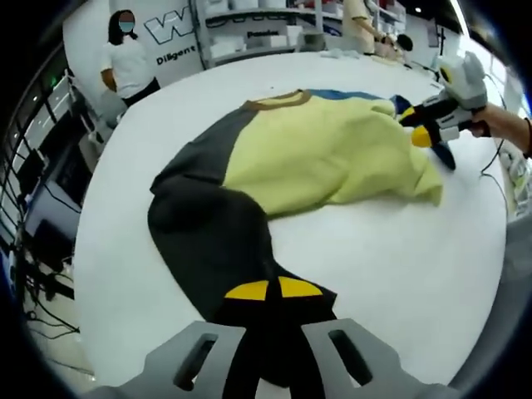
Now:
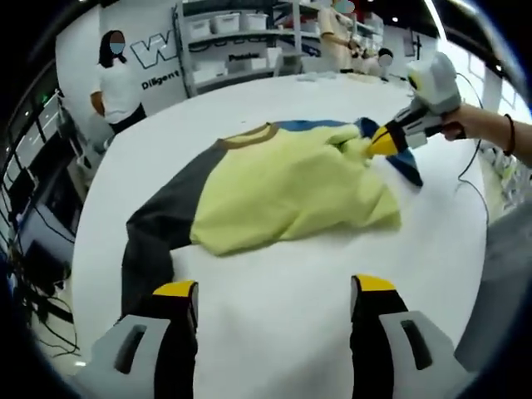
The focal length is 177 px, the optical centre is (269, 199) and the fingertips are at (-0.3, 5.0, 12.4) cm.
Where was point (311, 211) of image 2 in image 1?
[360, 175]
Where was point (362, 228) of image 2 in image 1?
[409, 198]
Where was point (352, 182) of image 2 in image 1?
[403, 148]
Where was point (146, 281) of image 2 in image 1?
[177, 240]
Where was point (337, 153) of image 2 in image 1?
[388, 118]
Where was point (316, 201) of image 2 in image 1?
[365, 165]
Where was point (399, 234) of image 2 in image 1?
[439, 210]
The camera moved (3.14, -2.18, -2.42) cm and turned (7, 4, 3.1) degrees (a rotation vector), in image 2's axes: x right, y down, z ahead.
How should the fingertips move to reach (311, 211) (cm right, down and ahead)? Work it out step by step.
In image 1: (360, 175)
Lens distortion: too large to triangulate
Depth ~ 17.4 cm
Right of the camera = (x - centre x) * depth / focal length = (311 - 269) * 17.4 / 177 = 4.1 cm
Down from the camera = (y - centre y) * depth / focal length = (211 - 199) * 17.4 / 177 = 1.2 cm
Offset = (right, down, depth) - fingertips = (4.1, 1.2, 17.4) - (-0.3, 5.0, 12.4) = (4.4, -3.8, 5.0) cm
Would the fingertips close on that exact spot? no
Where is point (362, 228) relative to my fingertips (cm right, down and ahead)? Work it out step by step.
In image 1: (409, 198)
Lens distortion: too large to triangulate
Depth ~ 18.2 cm
Right of the camera ~ 10.6 cm
Down from the camera ~ 3.3 cm
Offset = (right, down, depth) - fingertips = (10.6, 3.3, 18.2) - (-0.3, 5.0, 12.4) = (10.9, -1.7, 5.8) cm
Would the fingertips close on that exact spot? no
